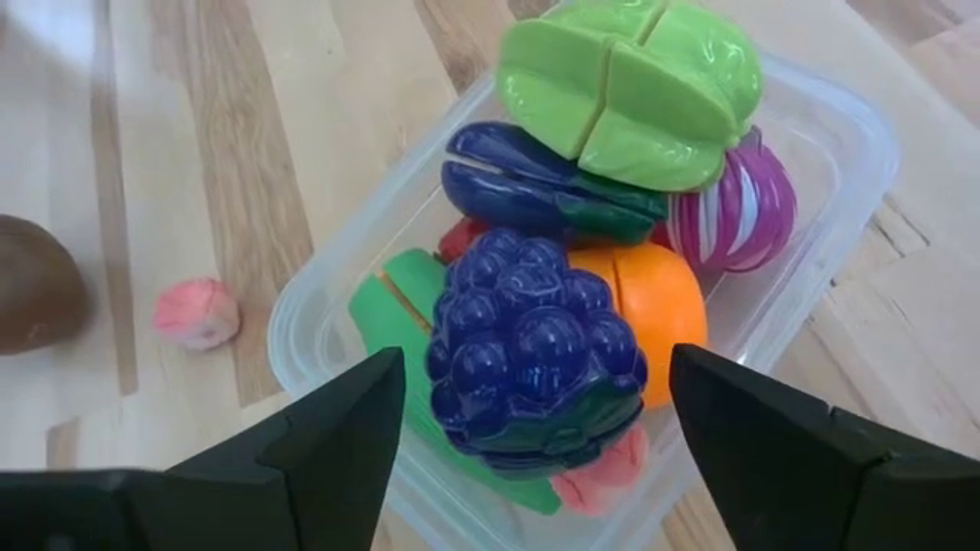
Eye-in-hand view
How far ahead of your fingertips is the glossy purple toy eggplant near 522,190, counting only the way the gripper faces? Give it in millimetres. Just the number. 50
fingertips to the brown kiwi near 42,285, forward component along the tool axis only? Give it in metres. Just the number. 0.096
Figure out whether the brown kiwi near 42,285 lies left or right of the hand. left
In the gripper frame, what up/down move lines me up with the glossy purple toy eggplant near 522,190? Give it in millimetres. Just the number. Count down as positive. -29
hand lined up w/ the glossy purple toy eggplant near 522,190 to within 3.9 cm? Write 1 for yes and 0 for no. 1
